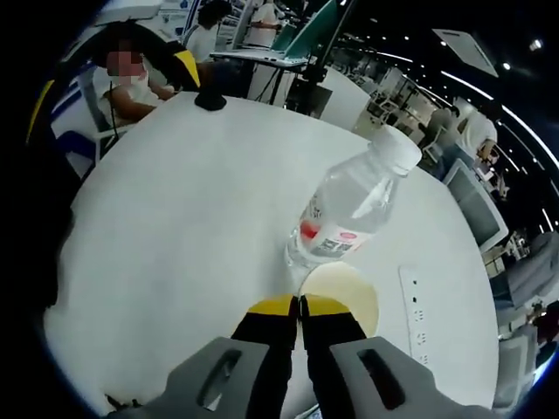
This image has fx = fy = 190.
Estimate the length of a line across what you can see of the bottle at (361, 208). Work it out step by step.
Physical size: about 6.0 cm
Edge pixels: (320, 184), (385, 223)
Apparent size = sqrt((385 - 320)^2 + (223 - 184)^2) = 76 px
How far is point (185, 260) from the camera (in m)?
0.179
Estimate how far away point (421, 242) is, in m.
0.342
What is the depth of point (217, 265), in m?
0.190
